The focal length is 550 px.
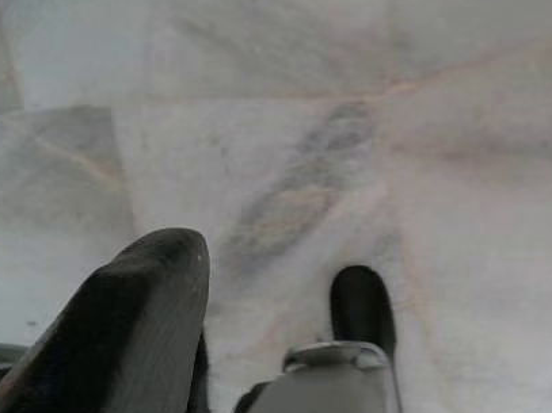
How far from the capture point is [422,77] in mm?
649

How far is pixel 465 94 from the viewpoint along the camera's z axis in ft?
2.088

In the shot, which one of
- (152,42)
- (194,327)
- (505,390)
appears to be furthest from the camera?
(152,42)

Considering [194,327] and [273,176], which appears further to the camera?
[273,176]

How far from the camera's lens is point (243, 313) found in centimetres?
69.1

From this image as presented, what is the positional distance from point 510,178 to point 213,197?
36.3 cm

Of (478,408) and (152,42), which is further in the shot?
(152,42)

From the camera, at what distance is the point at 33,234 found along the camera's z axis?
77.1cm

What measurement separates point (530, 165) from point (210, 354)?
1.486ft

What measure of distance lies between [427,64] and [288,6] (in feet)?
0.624

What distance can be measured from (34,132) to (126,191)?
162 millimetres

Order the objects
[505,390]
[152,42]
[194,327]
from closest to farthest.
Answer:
[194,327]
[505,390]
[152,42]

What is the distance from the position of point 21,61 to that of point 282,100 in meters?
0.383

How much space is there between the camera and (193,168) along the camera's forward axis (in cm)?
71.3

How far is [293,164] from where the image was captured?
2.234ft

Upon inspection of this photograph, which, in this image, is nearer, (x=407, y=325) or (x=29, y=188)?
(x=407, y=325)

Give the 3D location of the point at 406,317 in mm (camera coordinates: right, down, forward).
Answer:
(155, 132, 642)

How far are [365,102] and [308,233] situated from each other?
0.574 feet

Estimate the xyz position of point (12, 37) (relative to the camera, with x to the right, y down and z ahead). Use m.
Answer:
(-0.367, -0.239, 0.806)

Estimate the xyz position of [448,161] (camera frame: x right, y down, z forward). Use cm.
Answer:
(20.5, -5.4, 63.9)

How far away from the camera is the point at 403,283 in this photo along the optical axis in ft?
2.114

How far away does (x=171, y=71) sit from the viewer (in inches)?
28.53

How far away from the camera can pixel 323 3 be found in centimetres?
68.0
